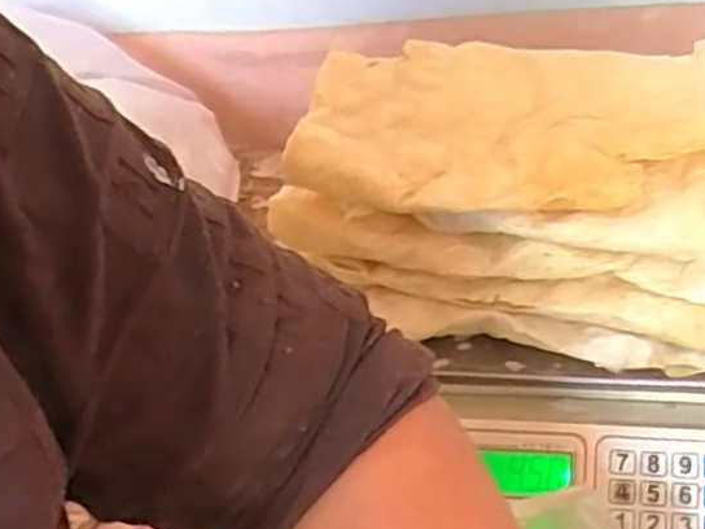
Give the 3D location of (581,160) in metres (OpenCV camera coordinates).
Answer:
(0.133, -0.060, 0.471)

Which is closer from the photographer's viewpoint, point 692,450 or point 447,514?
point 447,514

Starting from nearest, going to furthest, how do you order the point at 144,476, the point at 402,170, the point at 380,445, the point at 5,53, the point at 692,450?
the point at 5,53 < the point at 144,476 < the point at 380,445 < the point at 692,450 < the point at 402,170

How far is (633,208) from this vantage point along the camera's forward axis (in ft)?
1.493

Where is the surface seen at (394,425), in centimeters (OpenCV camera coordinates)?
(1.4, 5.2, 26.7)

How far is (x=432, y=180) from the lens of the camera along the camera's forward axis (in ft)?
1.609

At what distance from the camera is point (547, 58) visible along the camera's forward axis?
1.853 feet

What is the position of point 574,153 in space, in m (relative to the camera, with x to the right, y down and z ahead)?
(0.130, -0.064, 0.476)

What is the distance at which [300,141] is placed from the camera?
491 millimetres

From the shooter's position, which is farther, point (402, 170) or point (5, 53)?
point (402, 170)

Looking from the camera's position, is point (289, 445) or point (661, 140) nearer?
point (289, 445)

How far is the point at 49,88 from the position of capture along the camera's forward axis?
20.8 centimetres

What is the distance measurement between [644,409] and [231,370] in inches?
12.69

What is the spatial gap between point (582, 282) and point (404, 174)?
0.407ft

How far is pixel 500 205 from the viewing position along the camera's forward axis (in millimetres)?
469

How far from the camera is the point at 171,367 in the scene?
0.222 meters

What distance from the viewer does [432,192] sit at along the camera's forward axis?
48.3 centimetres

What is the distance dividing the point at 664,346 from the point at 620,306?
4.0 centimetres

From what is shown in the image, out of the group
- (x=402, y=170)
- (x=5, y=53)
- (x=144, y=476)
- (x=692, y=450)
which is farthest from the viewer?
(x=402, y=170)

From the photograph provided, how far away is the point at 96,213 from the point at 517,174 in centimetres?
31.2

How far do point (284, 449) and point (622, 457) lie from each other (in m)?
0.269

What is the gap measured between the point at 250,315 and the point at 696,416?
0.327 metres

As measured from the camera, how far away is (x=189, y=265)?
0.748ft
